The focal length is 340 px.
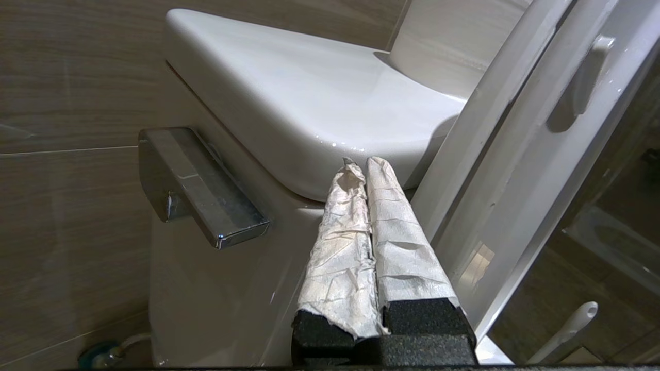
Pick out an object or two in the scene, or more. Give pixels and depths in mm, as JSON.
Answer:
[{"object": "flush lever", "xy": [198, 185], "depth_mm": 152}]

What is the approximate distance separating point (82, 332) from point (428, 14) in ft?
1.932

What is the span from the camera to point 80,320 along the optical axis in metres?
0.456

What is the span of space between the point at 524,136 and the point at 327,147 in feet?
0.255

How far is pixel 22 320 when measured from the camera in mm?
394

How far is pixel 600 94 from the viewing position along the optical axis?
13.0 centimetres

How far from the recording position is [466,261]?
146 mm

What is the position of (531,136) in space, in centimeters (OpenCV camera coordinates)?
(7.9, -2.2, 13.0)

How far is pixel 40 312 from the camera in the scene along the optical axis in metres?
0.404

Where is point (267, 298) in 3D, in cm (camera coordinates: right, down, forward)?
(-3.1, 5.3, 16.6)

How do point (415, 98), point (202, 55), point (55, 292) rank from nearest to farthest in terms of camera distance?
point (202, 55), point (415, 98), point (55, 292)

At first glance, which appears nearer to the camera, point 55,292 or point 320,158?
point 320,158

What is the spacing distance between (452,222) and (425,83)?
0.167 metres

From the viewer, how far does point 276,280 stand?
0.155 meters

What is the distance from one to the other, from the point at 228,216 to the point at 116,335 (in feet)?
1.740

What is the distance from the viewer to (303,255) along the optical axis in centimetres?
14.6

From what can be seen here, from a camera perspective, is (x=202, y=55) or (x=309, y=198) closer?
(x=309, y=198)

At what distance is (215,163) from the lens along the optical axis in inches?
6.43
